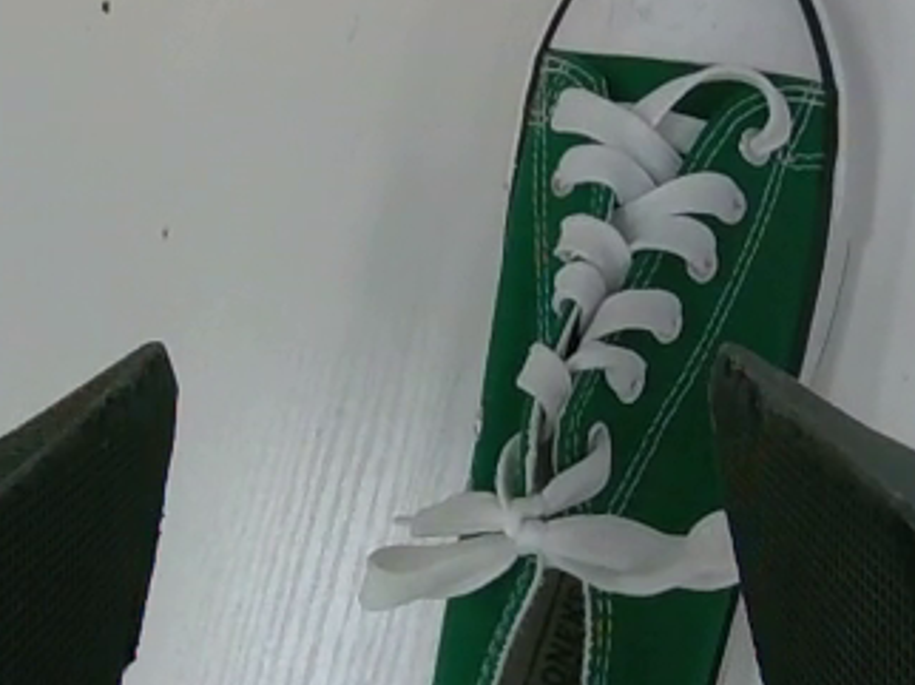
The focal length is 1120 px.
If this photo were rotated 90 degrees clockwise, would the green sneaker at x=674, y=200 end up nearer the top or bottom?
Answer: Bottom
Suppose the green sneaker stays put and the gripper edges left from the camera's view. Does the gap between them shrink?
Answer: No
